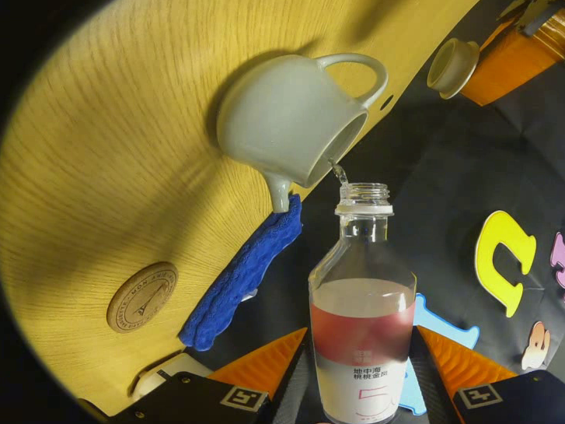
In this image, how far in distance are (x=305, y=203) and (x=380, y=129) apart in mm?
366

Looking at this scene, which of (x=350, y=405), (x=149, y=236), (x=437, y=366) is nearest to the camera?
(x=437, y=366)

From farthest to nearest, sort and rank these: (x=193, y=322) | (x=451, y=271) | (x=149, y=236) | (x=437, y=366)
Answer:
(x=451, y=271), (x=193, y=322), (x=149, y=236), (x=437, y=366)

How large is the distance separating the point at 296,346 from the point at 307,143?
11.8 cm

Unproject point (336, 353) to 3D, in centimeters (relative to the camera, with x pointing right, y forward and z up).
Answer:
(2.3, 10.9, -8.4)

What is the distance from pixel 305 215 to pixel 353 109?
0.500 metres

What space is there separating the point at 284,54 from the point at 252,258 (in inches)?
12.79

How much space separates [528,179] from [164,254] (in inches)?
46.55

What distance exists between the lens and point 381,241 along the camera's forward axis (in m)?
0.116

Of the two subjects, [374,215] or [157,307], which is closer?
[374,215]

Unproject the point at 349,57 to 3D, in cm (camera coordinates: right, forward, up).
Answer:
(3.4, 13.0, 11.5)

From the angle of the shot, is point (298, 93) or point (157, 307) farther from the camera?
point (157, 307)

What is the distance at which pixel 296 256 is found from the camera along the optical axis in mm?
569

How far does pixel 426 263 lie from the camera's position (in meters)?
0.549

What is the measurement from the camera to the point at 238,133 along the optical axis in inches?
4.67

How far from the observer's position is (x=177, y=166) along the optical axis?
13.6 centimetres

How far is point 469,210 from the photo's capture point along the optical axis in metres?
0.589

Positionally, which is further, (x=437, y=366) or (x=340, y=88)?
(x=340, y=88)

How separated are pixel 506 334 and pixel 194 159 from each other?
94.8 cm

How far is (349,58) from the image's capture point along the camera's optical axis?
0.130 metres

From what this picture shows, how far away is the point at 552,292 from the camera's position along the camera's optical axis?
1.581ft

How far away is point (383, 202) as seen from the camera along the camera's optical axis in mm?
115

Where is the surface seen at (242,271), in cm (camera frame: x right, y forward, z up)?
(-6.4, 36.7, -9.9)
